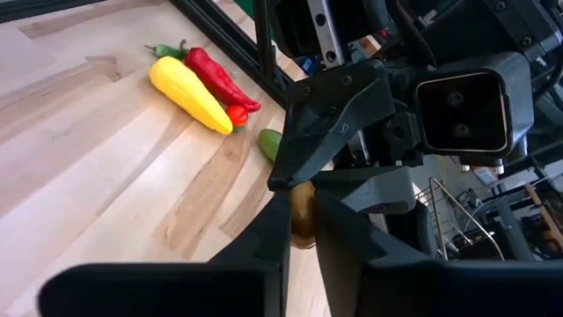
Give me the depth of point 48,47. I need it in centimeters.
28.8 centimeters.
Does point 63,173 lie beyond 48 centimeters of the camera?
No.
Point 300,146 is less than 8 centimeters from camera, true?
No.
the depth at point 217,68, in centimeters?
40.2 centimeters.
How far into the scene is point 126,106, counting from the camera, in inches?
12.3 inches.
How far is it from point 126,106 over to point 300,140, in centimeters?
25.5 centimeters.
